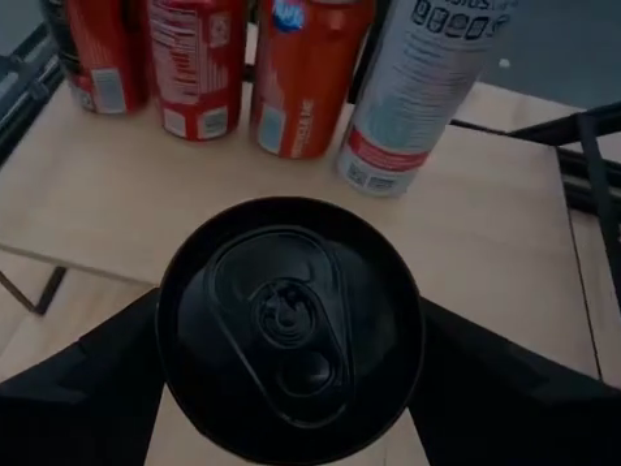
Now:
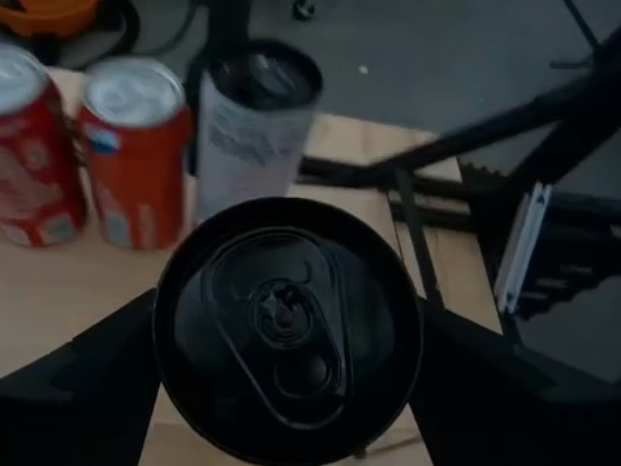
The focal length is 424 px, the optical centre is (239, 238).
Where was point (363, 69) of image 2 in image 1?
[506, 63]
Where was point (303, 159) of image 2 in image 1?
[452, 120]
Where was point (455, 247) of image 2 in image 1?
hidden
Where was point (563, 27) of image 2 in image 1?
out of view
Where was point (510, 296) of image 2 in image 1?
out of view
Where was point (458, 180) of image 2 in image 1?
out of view
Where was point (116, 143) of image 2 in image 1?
[301, 20]
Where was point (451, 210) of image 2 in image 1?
out of view
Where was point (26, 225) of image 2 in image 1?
[188, 113]
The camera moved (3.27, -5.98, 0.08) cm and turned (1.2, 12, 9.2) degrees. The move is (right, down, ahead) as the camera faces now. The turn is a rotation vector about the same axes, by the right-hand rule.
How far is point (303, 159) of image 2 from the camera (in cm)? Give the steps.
In image 1: (452, 120)
Lens distortion: small
With the camera's turn undone = (452, 120) rotated by (-1.2, -12, -9.2) degrees = (331, 114)
Parallax in y = 114 - 159 = -45 px
Pixels from centre = 114 - 238 = -124 px
Depth = (focal length × move down - pixels from centre × move ahead) / parallax = (424 × (-5.98) - (-124) × 0.08) / (-45) = (-2535.52 - (-9.92)) / (-45) = -2525.6 / (-45) = 56.1 cm
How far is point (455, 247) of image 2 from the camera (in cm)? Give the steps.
In image 1: hidden, so can't triangulate
Estimated depth ≈ 54.5 cm
